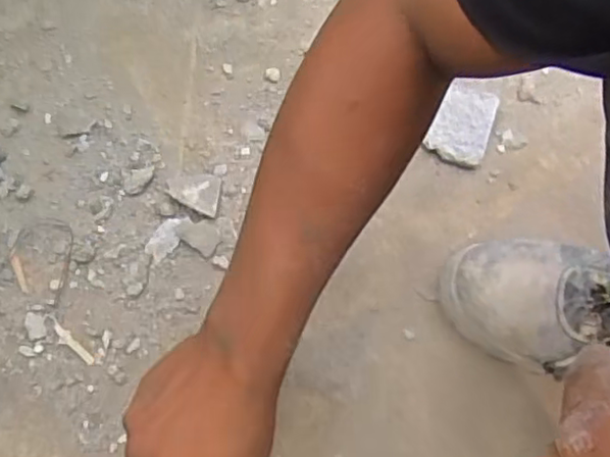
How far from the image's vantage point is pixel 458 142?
2.107 ft

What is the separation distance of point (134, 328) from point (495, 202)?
35.6 cm

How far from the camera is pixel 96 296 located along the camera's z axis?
1.864 ft

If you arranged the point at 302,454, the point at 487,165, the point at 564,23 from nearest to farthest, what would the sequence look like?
the point at 564,23 → the point at 302,454 → the point at 487,165

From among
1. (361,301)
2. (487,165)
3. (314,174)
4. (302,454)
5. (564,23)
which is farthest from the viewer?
(487,165)

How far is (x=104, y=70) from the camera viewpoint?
0.68 m

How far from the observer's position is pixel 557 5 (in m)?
0.23

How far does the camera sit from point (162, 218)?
601 mm

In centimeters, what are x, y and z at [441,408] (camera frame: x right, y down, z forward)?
(10.8, 14.5, 55.8)

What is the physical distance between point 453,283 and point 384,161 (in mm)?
267

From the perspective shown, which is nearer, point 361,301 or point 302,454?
point 302,454

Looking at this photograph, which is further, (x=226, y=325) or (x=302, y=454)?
(x=302, y=454)

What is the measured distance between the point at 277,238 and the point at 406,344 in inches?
10.66

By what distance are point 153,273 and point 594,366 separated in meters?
0.44

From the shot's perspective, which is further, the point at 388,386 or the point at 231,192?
the point at 231,192

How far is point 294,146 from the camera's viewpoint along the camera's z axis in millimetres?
328

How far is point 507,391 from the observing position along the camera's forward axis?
1.862ft

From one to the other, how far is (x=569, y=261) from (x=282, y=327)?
1.010 ft

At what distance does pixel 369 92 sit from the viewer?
31.0cm

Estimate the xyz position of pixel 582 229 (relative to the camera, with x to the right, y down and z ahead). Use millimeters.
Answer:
(257, -2, 639)

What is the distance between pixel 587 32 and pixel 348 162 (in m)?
0.13

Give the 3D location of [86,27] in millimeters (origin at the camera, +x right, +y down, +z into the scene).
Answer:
(-245, -226, 694)

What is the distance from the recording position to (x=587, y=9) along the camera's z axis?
220mm
